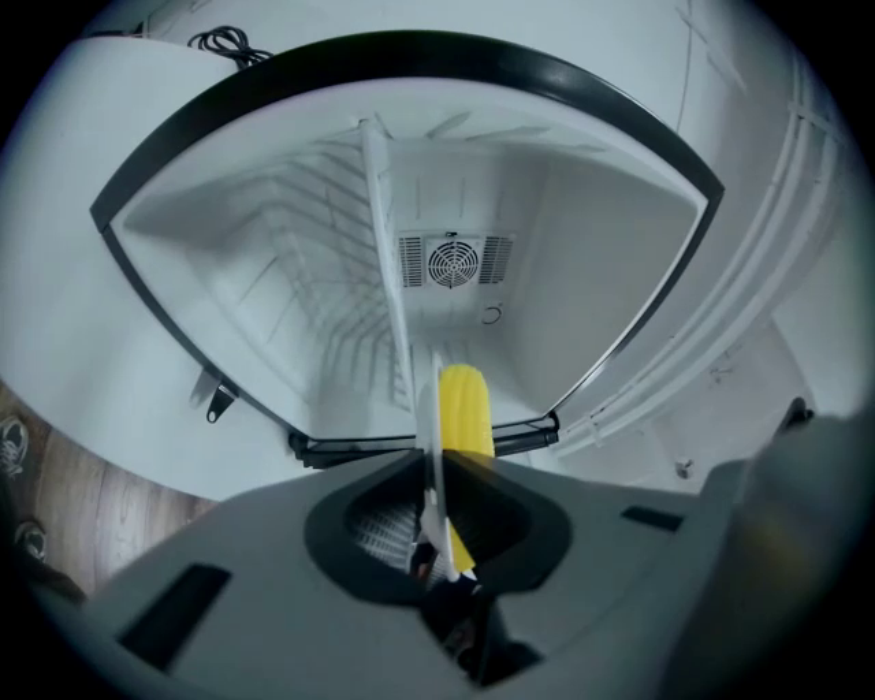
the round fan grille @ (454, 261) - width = 7.8 cm
